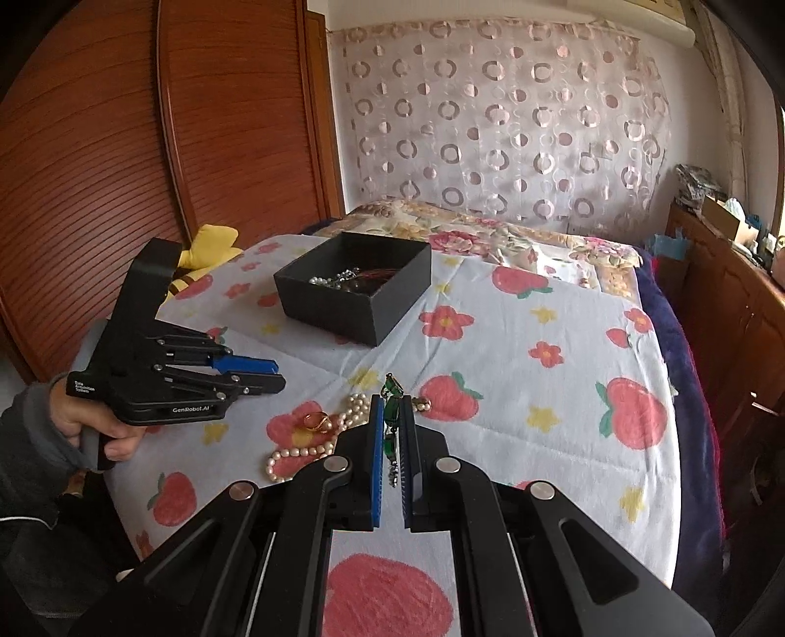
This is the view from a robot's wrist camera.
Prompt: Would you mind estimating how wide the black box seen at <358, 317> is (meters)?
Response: The black box seen at <358, 317>: about 0.157 m.

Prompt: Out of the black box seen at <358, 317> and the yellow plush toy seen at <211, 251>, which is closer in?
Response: It looks like the black box is nearer.

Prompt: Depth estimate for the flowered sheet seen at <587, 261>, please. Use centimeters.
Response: I'd say 95.8 cm.

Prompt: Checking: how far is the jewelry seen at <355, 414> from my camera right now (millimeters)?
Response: I'd estimate 221 mm.

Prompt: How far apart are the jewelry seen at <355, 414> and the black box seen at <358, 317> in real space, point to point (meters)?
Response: approx 0.089 m

